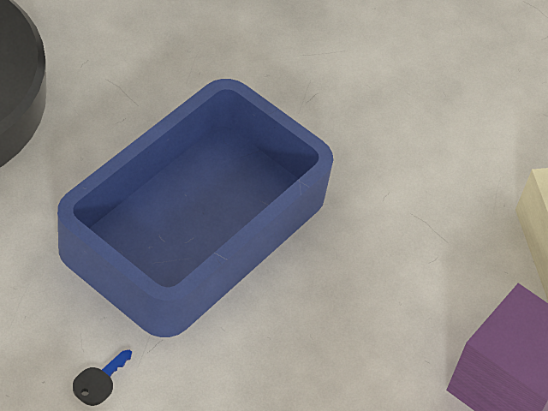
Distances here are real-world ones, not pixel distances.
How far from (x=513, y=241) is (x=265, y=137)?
15.0cm

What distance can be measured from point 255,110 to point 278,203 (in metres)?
0.067

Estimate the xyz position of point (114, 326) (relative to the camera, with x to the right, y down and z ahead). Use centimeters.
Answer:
(-8.2, 6.2, 71.5)

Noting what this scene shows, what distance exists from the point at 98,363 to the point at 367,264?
157 mm

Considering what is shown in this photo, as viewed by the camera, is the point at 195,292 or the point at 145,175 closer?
the point at 195,292

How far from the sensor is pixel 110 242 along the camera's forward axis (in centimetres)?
74.2

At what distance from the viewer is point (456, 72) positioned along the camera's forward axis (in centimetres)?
84.8

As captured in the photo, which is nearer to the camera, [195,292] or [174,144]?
[195,292]

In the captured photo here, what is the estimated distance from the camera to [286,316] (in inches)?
28.74

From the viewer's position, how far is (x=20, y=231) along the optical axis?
2.440ft

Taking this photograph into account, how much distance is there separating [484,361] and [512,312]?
0.031 m

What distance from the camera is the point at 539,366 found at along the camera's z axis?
67.3cm

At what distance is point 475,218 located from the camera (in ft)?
2.567

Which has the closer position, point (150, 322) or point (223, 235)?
point (150, 322)

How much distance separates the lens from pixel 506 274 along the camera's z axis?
2.499 feet

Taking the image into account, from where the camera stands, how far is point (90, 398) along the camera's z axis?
2.248 feet

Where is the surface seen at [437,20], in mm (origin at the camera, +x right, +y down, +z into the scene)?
(102, -115, 873)

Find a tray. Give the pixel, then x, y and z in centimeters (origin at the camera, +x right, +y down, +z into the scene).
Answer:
(193, 205), at (-4.4, 0.0, 76.3)
